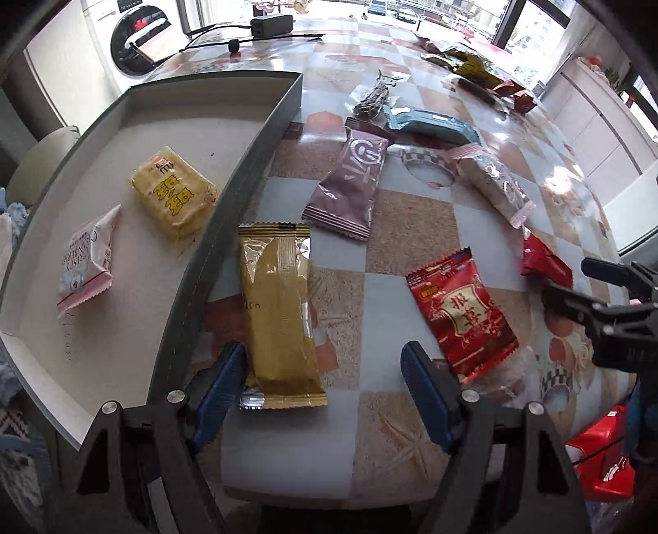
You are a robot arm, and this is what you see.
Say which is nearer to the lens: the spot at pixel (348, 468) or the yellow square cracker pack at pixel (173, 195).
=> That's the spot at pixel (348, 468).
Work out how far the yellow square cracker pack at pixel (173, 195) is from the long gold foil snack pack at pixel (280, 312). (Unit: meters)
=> approx 0.095 m
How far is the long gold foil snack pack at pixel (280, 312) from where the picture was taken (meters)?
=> That's 0.112 m.
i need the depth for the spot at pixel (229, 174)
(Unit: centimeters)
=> I'd estimate 14.9 cm.
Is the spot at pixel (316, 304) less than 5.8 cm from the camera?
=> No.
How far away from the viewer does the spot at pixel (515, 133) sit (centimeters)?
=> The depth is 21.2 cm.
